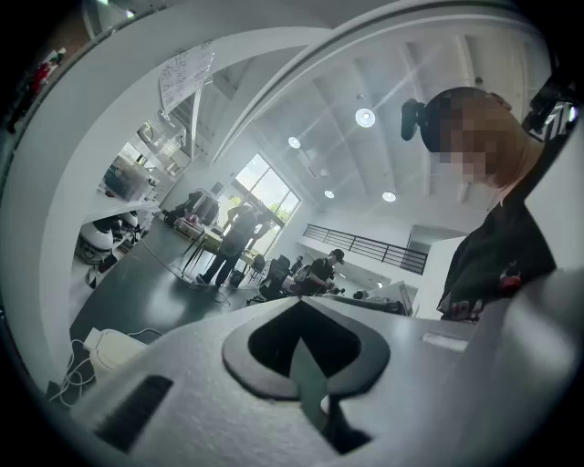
The nearer to the camera, of the spot at pixel x=318, y=144 and the spot at pixel x=264, y=221, is the spot at pixel x=264, y=221.
distance from the spot at pixel x=188, y=293 to the spot at pixel x=259, y=148 is roughly 6.1 m
The actual distance between the spot at pixel x=264, y=221 and the spot at pixel x=282, y=175 is close to 4.7 m.
